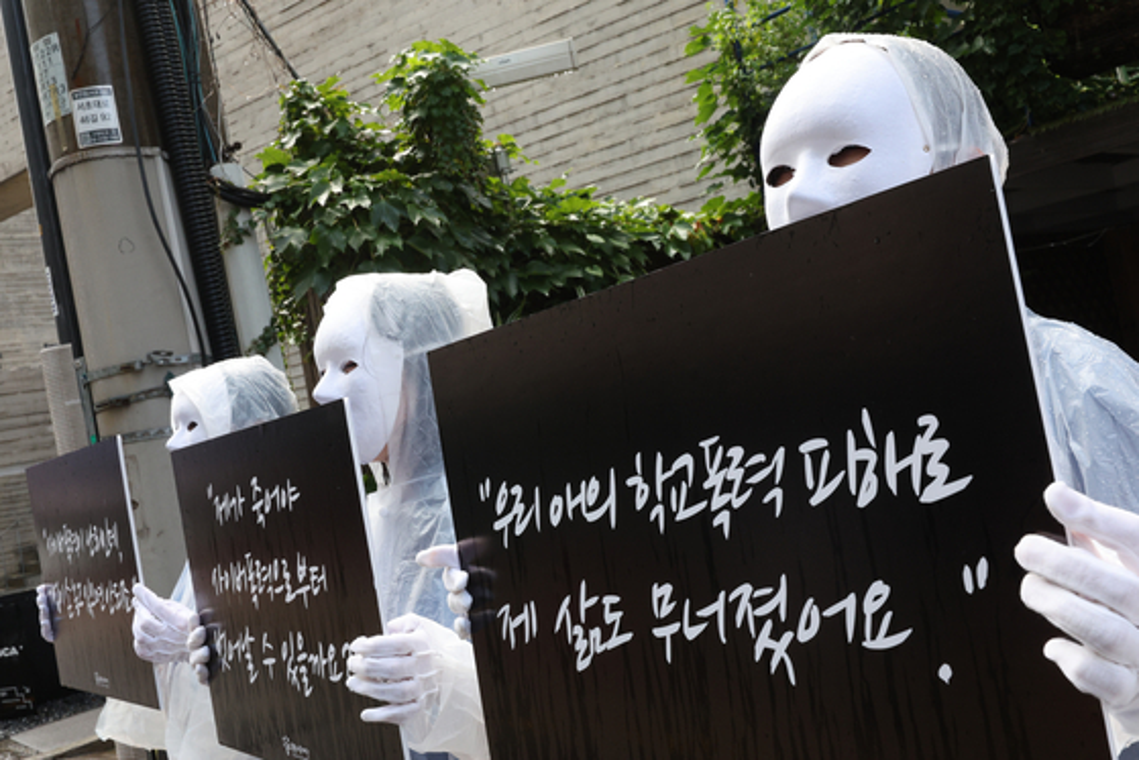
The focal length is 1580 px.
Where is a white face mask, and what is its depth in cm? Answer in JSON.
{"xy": [840, 135], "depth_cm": 178.8}
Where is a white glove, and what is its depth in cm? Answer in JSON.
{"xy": [396, 669], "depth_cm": 189.1}
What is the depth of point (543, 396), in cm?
165.5
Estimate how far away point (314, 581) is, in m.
2.02
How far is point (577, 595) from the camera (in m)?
1.64
